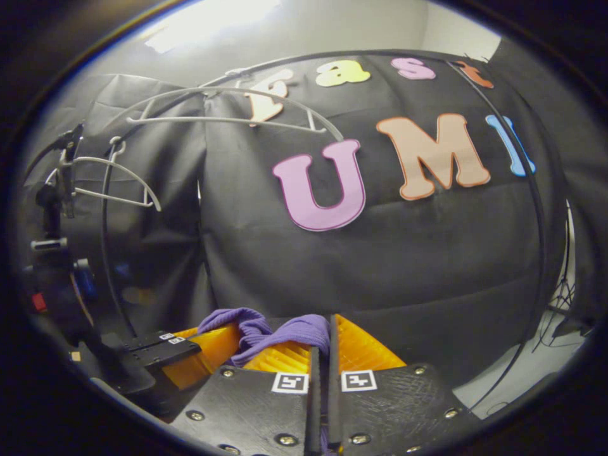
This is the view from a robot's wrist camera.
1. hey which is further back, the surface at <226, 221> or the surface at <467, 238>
The surface at <226, 221>
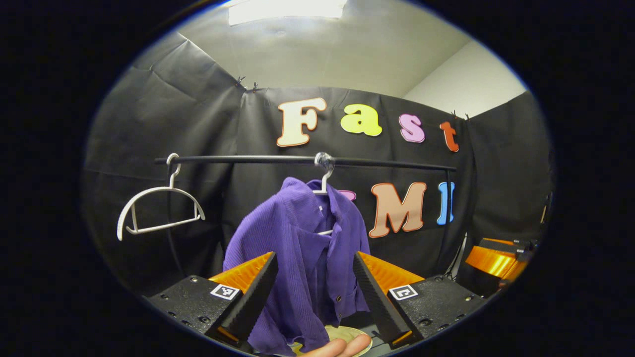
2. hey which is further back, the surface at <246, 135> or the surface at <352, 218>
The surface at <246, 135>
